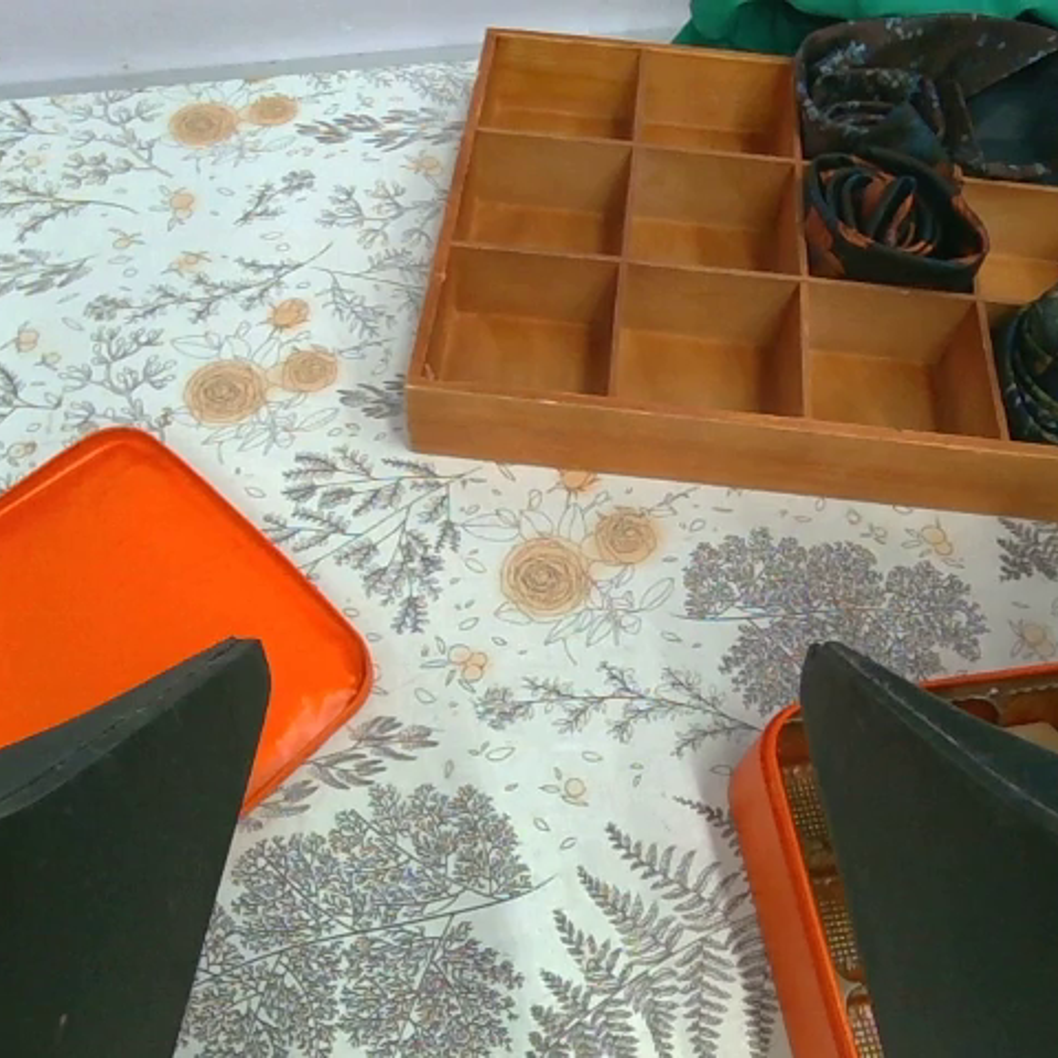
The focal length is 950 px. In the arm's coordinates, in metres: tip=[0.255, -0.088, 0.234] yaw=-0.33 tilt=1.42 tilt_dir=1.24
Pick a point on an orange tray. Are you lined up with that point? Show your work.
Orange tray: pixel (106, 571)
Going straight down, the gripper lands at: (524, 915)
Error right in the image ≈ -0.179 m
Error up in the image ≈ 0.134 m
Image right, in the arm's axes = (cos(yaw), sin(yaw)) = (cos(-0.33), sin(-0.33)) = (0.946, -0.324)
Image up, in the arm's axes = (-sin(yaw), cos(yaw)) = (0.324, 0.946)
Move = error right × image right + error up × image up = -0.179 × (0.946, -0.324) + 0.134 × (0.324, 0.946) = (-0.126, 0.185) m
Goal = tip + move = (0.255, -0.088) + (-0.126, 0.185) = (0.129, 0.097) m
Distance to move = √((-0.126)² + 0.185²) = 0.224 m
Lined up (within 0.02 m)? 0.224 ≥ 0.02, so no
